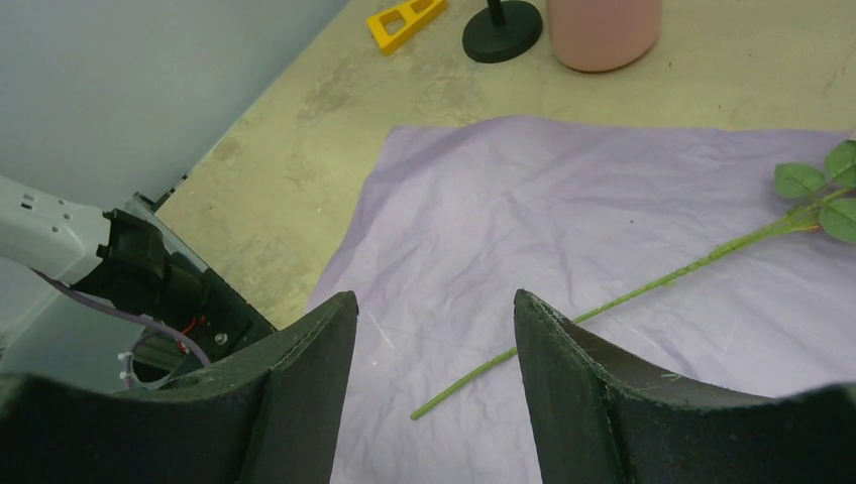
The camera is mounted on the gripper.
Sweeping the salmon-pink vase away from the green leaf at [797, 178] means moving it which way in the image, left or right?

left

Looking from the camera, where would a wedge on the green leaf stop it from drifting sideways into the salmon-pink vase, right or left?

left

